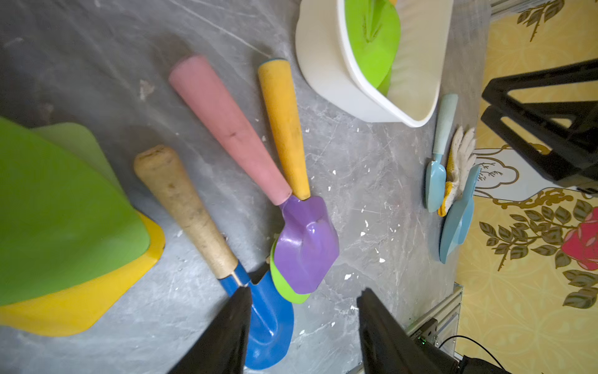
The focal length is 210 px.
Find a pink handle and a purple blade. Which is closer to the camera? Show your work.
Pink handle: at (196, 82), depth ~ 11.9 cm
Purple blade: at (306, 253), depth ~ 17.4 cm
Depths: 11.9 < 17.4
Closer to the camera: pink handle
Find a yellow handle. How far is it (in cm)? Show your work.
Pixel: (277, 87)
Endpoints: (272, 132), (301, 127)
Span in pixels = sqrt((301 - 272)**2 + (132 - 127)**2) = 29 px
True span ~ 2.2 cm
Distance from the camera = focal length * true span / span in pixels = 210 * 2.2 / 29 = 15.9 cm
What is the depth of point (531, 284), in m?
0.502
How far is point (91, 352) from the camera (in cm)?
12.0
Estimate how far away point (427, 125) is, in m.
0.366
